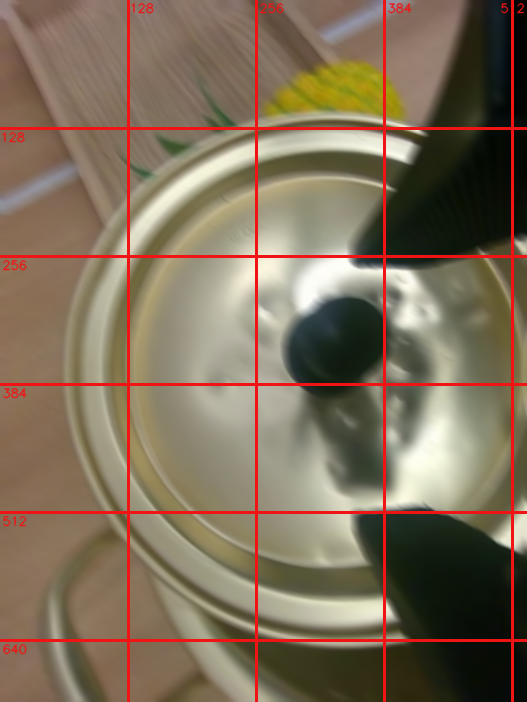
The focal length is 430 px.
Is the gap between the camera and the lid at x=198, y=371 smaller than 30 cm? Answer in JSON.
{"answer": true}
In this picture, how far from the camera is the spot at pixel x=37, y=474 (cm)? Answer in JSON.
{"answer_cm": 21.3}
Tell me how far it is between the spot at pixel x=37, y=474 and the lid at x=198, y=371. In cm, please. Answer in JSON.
{"answer_cm": 12.6}
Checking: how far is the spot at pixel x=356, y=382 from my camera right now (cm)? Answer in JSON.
{"answer_cm": 13.4}
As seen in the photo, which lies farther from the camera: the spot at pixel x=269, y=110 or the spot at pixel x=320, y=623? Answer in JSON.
{"answer": "spot at pixel x=269, y=110"}
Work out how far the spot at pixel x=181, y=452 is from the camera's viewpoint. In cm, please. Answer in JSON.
{"answer_cm": 13.9}
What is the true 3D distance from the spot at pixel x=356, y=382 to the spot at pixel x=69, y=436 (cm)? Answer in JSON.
{"answer_cm": 15.6}
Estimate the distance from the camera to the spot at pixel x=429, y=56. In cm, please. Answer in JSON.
{"answer_cm": 26.7}
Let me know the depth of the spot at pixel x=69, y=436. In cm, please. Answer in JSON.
{"answer_cm": 21.7}
